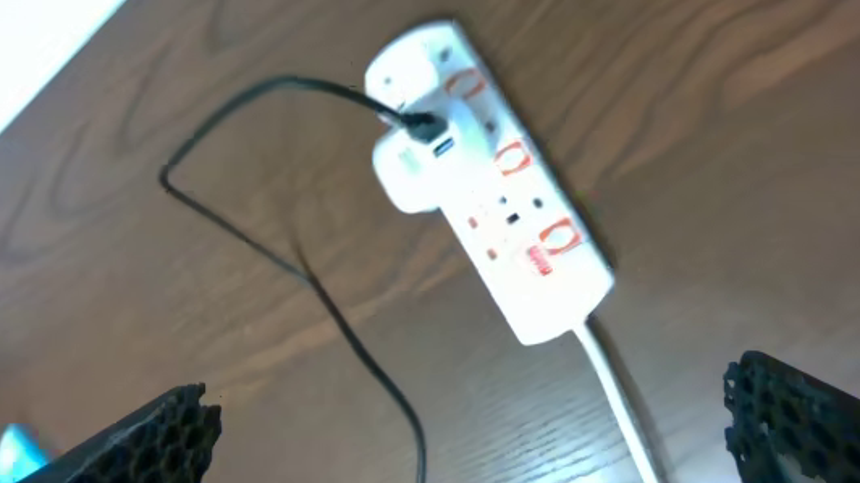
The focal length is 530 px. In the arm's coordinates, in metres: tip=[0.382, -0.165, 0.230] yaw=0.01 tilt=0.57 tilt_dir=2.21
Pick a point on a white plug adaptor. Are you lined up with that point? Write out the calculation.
White plug adaptor: at (476, 175)
Going straight down, the gripper lands at: (584, 291)
Error right in the image ≈ -0.060 m
Error up in the image ≈ 0.066 m
Image right, in the arm's axes = (cos(yaw), sin(yaw)) = (cos(0.01), sin(0.01)) = (1.000, 0.010)
Image up, in the arm's axes = (-sin(yaw), cos(yaw)) = (-0.010, 1.000)
Move = error right * image right + error up * image up = -0.060 * (1.000, 0.010) + 0.066 * (-0.010, 1.000) = (-0.061, 0.065) m
New position = tip + move = (0.382, -0.165) + (-0.061, 0.065) = (0.321, -0.100) m
Distance to move = sqrt((-0.061)^2 + 0.065^2) = 0.089 m
Lined up (within 0.02 m)? 0.089 >= 0.02, so no
